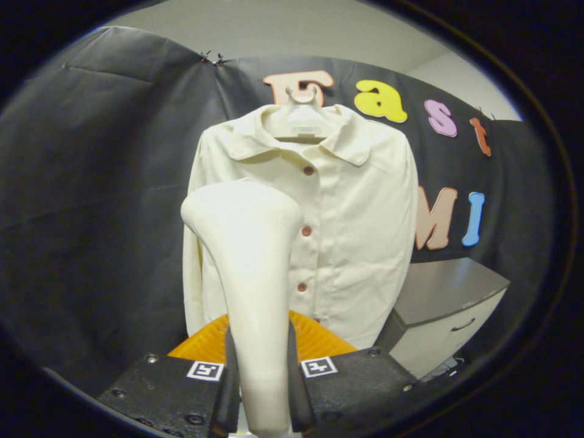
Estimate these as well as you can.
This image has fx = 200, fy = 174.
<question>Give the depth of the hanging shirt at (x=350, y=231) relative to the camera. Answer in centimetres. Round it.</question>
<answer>Roughly 28 centimetres from the viewpoint.</answer>
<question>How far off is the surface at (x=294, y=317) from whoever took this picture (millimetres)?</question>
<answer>It's about 115 millimetres away.</answer>
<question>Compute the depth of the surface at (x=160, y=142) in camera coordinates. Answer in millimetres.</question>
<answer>Maybe 463 millimetres.</answer>
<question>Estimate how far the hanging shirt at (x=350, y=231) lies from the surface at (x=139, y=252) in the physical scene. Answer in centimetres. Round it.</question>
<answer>58 centimetres</answer>
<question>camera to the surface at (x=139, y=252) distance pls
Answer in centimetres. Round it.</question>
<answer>It's 45 centimetres away.</answer>
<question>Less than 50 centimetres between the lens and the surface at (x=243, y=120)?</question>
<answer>yes</answer>
